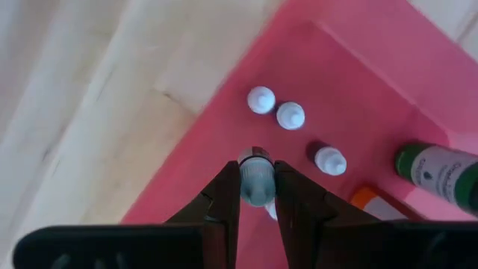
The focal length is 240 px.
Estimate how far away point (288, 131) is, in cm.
19.7
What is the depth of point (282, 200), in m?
0.09
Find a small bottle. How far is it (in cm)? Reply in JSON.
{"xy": [256, 167], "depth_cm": 9.8}
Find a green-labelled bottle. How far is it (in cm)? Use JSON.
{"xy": [441, 168], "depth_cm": 15.2}
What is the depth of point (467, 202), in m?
0.13
